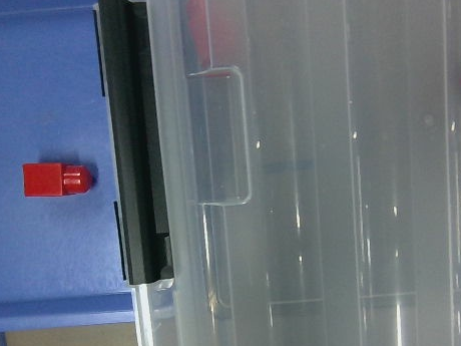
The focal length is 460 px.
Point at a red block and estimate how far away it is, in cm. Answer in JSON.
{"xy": [44, 179], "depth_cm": 44.0}
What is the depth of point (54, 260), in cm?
48.2
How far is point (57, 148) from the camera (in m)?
0.47
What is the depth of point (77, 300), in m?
0.48
